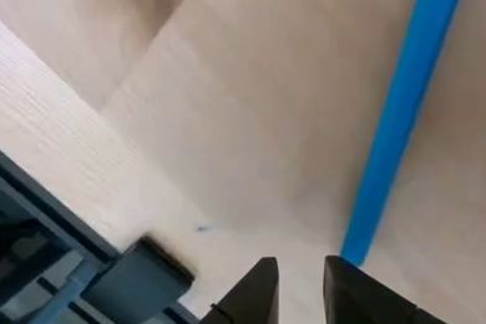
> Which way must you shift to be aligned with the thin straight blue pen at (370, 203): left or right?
right
